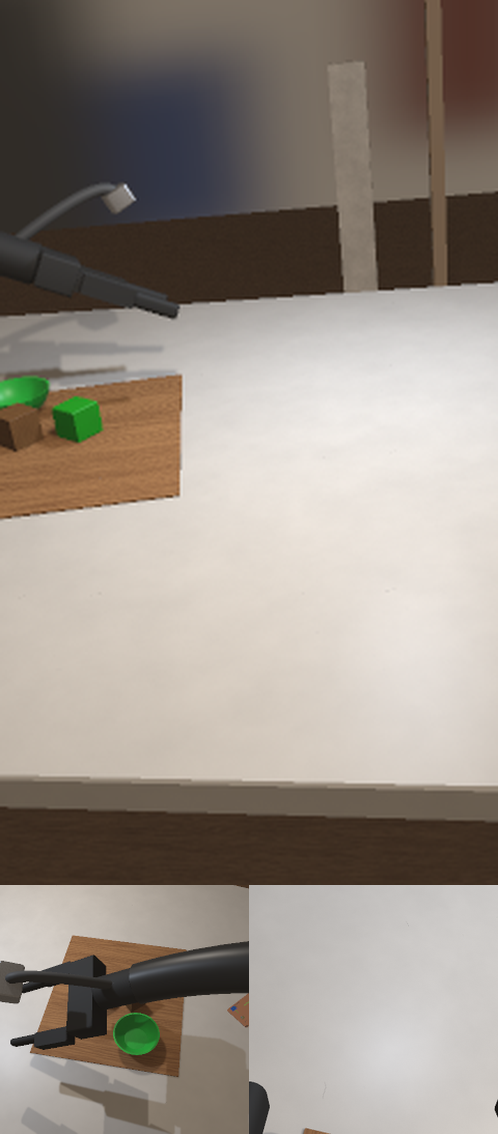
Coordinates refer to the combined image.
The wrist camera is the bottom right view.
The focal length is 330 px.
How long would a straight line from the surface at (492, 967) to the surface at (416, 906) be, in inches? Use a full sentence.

In the real scene, the surface at (492, 967) and the surface at (416, 906) are separated by 3.5 inches, point to point.

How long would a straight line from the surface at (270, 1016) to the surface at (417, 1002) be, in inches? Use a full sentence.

In the real scene, the surface at (270, 1016) and the surface at (417, 1002) are separated by 4.5 inches, point to point.

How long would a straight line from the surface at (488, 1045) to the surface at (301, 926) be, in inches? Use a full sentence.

In the real scene, the surface at (488, 1045) and the surface at (301, 926) are separated by 7.1 inches, point to point.

